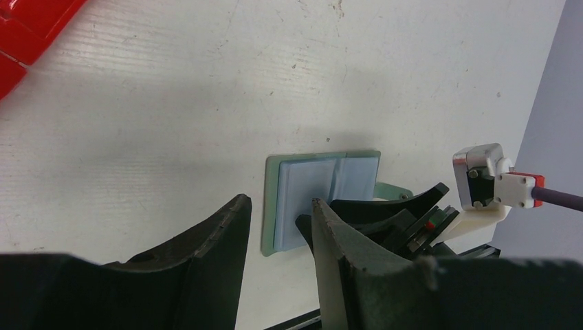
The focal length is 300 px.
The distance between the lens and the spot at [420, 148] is 42.5 centimeters.
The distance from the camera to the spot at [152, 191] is 23.0 centimeters.
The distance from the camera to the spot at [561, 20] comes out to 60.9 centimeters.
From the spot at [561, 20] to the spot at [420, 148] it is 50.1 centimeters.
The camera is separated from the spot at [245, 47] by 24.2 centimeters.
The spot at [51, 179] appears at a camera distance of 19.1 centimeters.
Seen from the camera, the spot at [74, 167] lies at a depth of 19.7 centimeters.
